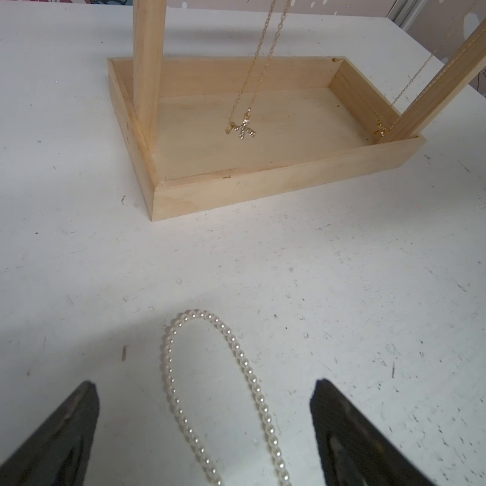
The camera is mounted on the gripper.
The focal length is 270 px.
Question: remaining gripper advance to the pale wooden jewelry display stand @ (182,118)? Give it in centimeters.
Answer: 24.2 centimeters

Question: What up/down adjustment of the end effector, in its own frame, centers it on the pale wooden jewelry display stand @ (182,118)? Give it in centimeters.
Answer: 6.3 centimeters up

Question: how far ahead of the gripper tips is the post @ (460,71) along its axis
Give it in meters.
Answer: 0.213 meters

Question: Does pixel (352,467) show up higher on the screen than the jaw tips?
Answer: No

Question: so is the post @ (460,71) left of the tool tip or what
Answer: No

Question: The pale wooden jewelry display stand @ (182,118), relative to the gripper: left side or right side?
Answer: Left

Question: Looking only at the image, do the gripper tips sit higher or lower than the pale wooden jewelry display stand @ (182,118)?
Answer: Lower

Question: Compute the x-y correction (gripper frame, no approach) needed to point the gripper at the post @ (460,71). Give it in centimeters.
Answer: 22.6 centimeters right / 10.2 centimeters up

